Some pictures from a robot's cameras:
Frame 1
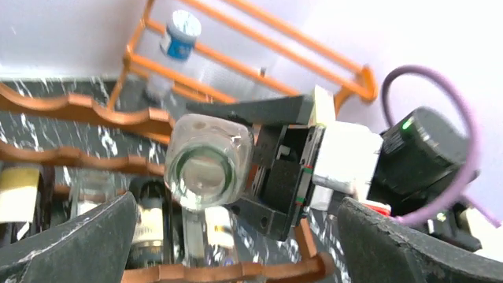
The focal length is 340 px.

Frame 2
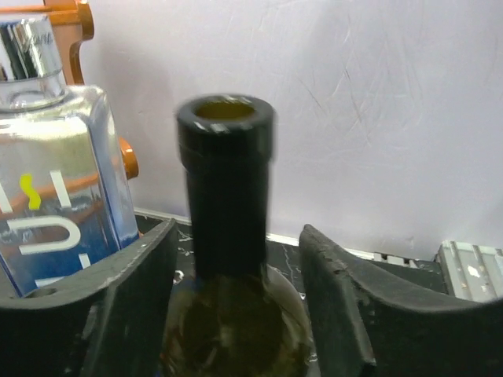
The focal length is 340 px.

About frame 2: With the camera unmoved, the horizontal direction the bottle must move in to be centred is right.
